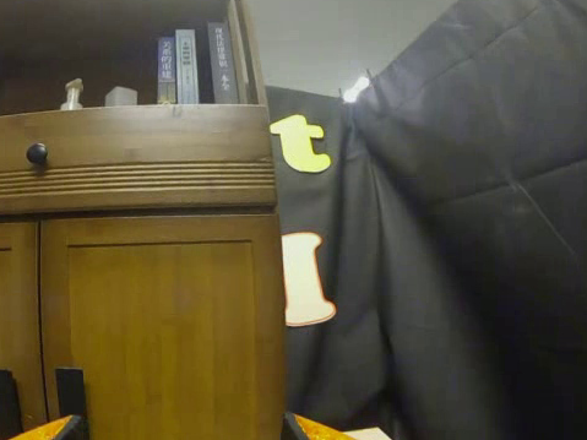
Prompt: How much distance separates the camera from the brown wooden shoe cabinet at (72, 172)?
Response: Estimated at 0.399m.

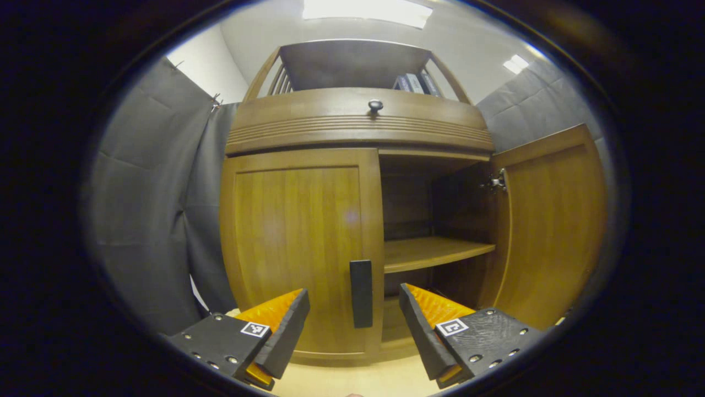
Prompt: How much distance separates the camera from the cabinet at (358, 124)?
Response: Estimated at 0.289m.

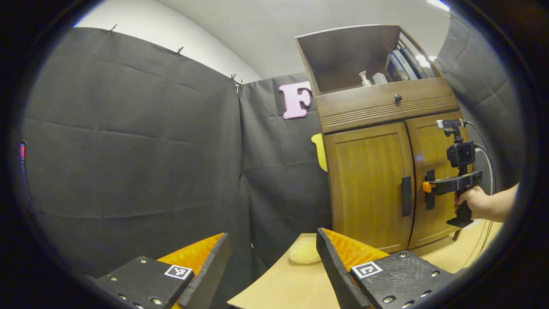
Prompt: How much distance separates the camera from the surface at (387, 194)?
Response: Estimated at 0.374m.

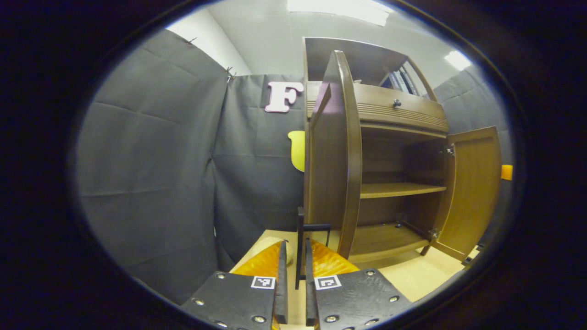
Prompt: How much distance separates the camera from the surface at (249, 80)?
Response: Estimated at 0.790m.

